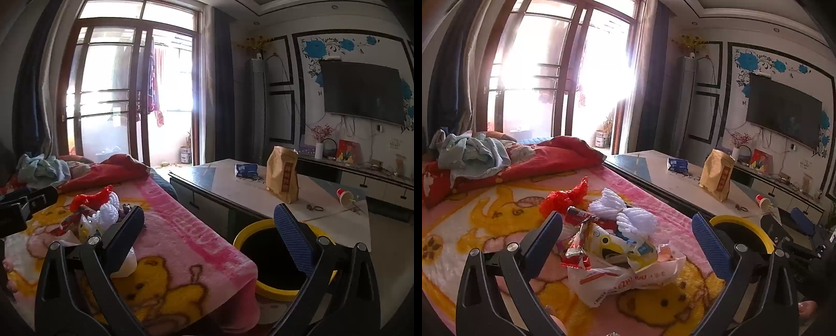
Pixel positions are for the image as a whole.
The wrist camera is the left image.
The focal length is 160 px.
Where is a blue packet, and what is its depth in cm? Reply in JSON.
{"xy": [245, 170], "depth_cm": 107.1}
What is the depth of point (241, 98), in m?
2.179
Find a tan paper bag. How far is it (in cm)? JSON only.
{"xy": [283, 176], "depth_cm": 67.4}
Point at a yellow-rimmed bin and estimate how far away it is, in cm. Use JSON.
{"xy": [261, 287], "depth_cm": 20.4}
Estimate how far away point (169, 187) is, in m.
0.881
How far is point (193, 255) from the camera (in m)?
0.243
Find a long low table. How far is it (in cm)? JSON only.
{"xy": [259, 196], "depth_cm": 76.8}
